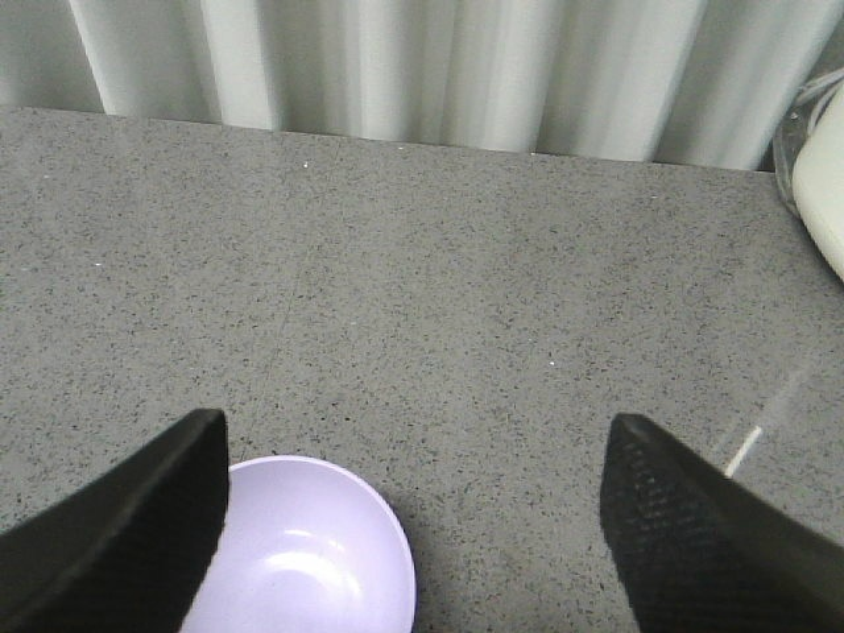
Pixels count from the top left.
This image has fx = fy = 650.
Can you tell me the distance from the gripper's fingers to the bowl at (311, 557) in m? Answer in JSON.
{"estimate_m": 0.263}
